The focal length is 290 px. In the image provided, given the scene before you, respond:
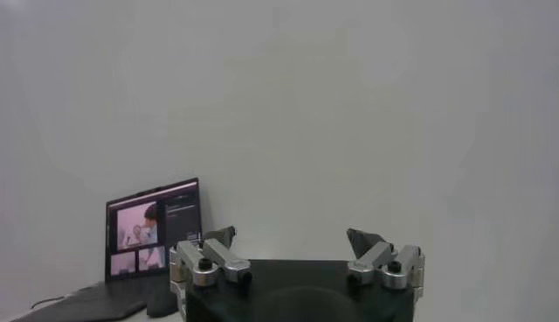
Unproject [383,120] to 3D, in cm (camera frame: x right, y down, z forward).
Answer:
(24.9, -10.1, 69.6)

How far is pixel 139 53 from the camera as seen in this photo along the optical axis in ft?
3.337

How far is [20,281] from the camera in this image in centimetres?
111.6

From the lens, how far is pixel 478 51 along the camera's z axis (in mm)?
638

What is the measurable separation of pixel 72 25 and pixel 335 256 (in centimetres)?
133.1

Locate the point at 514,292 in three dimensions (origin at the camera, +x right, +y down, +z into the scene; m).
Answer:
(0.466, 0.259, 0.567)

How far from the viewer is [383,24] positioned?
0.723 meters

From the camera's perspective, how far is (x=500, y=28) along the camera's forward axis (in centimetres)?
62.7

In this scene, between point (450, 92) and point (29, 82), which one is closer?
point (450, 92)

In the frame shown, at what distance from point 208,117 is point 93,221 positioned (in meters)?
0.578

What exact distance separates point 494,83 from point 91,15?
1.377 m

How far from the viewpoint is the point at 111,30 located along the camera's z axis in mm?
1078

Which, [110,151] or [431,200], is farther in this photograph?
[110,151]

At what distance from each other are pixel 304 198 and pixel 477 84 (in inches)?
18.62

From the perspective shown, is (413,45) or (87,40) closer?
(413,45)

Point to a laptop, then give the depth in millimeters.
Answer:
[153, 237], 872 millimeters

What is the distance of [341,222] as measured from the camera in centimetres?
70.6

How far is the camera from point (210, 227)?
84.4 cm
